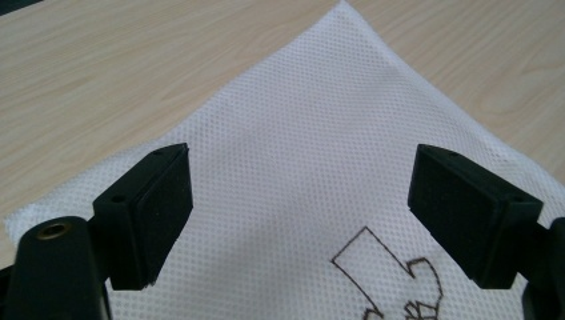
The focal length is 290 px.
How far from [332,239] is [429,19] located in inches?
9.94

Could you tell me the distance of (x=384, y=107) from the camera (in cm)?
24.0

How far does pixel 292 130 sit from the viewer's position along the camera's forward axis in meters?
0.23

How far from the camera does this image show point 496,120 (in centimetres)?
24.4

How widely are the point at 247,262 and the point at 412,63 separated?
0.23 metres

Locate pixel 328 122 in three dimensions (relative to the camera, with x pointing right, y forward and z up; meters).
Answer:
(0.037, 0.232, 0.031)

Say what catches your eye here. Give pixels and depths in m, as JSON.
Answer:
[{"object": "cloth", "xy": [300, 132], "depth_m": 0.227}, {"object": "arrow drawing", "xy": [387, 280], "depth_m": 0.181}]

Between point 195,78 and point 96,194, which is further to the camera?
point 195,78

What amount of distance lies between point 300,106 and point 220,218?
0.11 meters

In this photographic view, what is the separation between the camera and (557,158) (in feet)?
0.76

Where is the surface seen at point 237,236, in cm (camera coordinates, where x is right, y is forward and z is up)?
(-2.9, 19.0, -5.0)

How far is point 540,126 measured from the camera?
244 mm

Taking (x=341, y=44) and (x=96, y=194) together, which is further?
(x=341, y=44)

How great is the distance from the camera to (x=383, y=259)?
187 mm

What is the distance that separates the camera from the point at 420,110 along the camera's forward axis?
24.0 centimetres

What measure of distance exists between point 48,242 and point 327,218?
0.16 meters

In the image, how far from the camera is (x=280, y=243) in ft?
0.62

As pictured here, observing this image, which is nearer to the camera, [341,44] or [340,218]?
[340,218]
